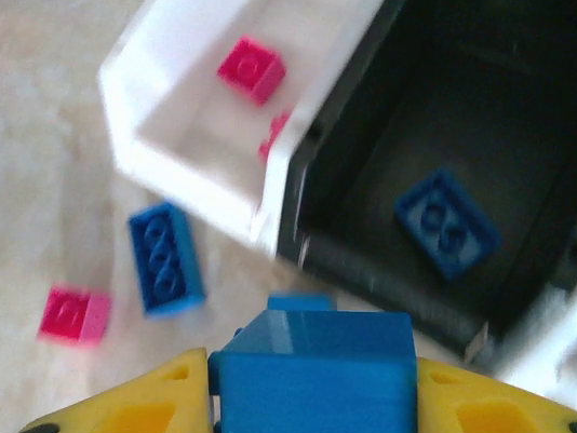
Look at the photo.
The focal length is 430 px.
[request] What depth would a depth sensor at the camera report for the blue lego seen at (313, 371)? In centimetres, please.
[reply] 8.0 centimeters
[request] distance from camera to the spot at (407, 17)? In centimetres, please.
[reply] 20.2 centimeters
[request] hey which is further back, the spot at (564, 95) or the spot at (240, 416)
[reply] the spot at (564, 95)
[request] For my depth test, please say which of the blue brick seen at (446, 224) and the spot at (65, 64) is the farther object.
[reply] the spot at (65, 64)
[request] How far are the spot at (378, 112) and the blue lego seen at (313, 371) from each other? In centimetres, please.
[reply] 17.9 centimeters
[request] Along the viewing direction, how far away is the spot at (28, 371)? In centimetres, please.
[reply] 28.4 centimeters
